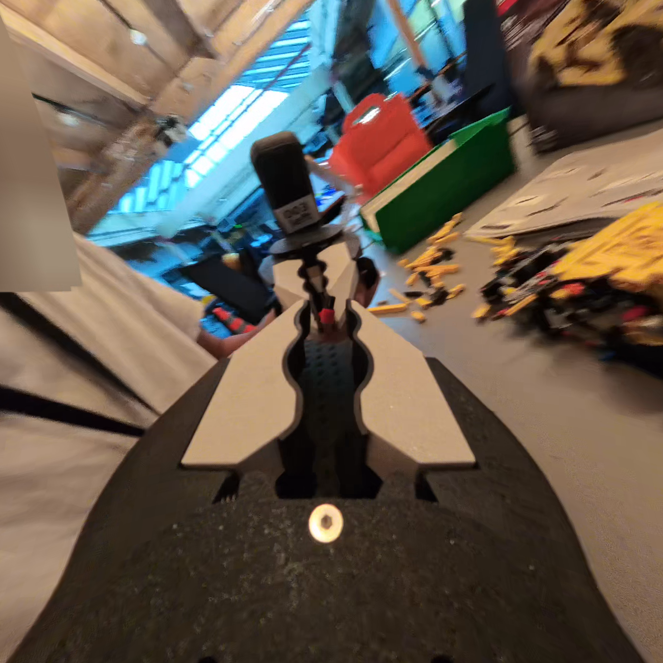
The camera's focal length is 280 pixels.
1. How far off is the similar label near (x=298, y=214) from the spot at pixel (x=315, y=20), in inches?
Looks like 275.8 inches.
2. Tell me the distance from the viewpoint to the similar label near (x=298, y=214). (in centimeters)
Depth: 27.1 centimeters.
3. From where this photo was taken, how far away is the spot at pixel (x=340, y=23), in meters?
Around 4.923 meters.
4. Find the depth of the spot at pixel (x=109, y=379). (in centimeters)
The depth is 26.3 centimeters.
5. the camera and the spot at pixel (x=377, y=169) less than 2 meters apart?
Yes
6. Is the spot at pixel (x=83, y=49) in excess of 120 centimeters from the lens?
Yes
